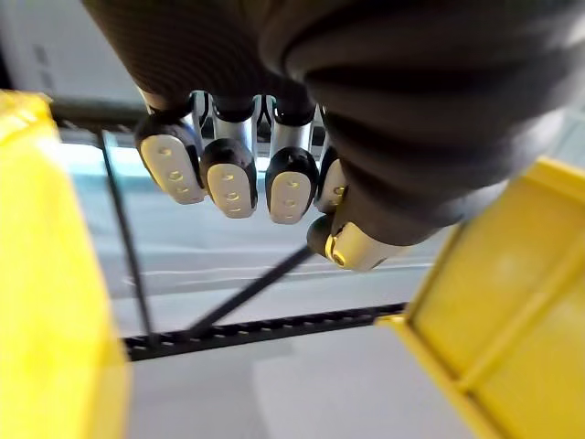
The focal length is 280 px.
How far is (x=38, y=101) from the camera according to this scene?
0.944 ft

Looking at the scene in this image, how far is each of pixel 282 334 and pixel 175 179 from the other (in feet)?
1.904

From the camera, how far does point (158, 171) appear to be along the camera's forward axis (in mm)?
111

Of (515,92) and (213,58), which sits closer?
(515,92)

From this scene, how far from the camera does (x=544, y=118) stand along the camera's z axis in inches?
2.02

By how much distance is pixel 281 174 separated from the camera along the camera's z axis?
0.389 ft

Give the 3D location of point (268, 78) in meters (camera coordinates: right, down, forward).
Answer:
(-0.009, -0.044, 0.080)

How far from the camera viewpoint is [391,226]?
0.085 meters

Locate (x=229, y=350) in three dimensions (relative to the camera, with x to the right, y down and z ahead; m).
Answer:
(-0.154, 0.272, 0.615)

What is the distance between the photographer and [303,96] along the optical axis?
0.093 m

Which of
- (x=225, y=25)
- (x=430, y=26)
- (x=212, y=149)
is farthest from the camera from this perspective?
(x=212, y=149)

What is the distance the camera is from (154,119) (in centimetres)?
10.1

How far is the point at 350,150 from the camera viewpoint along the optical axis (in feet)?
0.221

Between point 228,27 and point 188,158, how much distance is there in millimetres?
61

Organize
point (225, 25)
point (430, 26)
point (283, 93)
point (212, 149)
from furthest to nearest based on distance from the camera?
point (212, 149)
point (283, 93)
point (225, 25)
point (430, 26)

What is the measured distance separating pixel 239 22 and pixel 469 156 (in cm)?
5.8

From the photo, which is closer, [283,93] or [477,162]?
[477,162]

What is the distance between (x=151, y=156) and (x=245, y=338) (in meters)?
0.582

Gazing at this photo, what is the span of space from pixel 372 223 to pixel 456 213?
2.5 cm

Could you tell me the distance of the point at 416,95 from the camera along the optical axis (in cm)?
4.8

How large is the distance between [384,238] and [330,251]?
37 mm

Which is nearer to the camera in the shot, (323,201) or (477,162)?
(477,162)

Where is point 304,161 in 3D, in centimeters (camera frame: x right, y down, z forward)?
(0.3, -2.9, 12.0)
